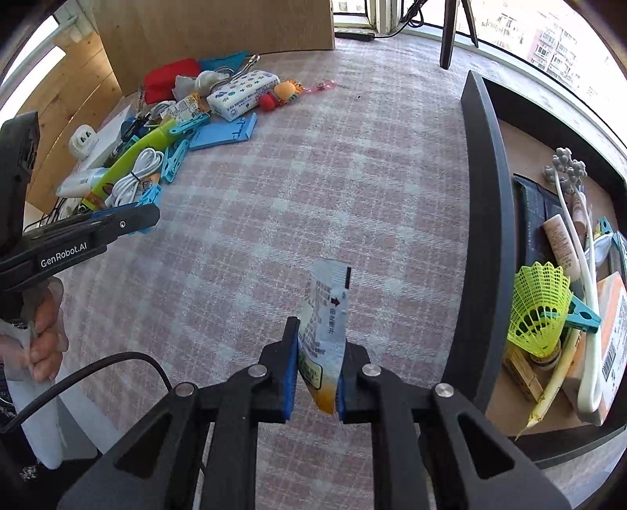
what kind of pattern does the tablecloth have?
It has a muted plaid pattern of pale and greyish checks.
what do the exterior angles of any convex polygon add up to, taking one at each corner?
They always add up to 360 degrees.
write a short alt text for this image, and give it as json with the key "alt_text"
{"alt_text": "A black gripper holding a small packet over a table with assorted household items and a dark tray"}
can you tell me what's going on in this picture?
A black gripper holds a small packet above a cloth-covered table, with a pile of odds and ends on one side and a dark tray of items on the other.
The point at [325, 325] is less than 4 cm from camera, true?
No.
